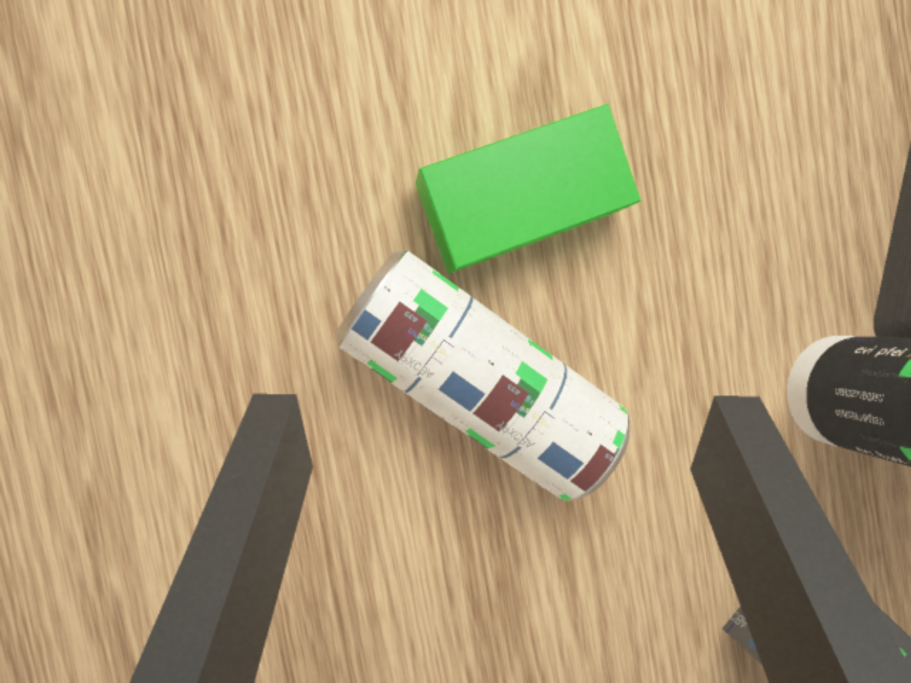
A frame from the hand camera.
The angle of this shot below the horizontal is 83°.
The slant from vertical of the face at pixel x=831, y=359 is 0°.
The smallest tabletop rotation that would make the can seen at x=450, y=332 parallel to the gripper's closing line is 35°.
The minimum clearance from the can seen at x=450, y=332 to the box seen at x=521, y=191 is 5 millimetres.
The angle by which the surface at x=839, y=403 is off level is 90°.
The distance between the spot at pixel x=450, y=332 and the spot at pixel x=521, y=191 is 74 millimetres.
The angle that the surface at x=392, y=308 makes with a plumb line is 88°.
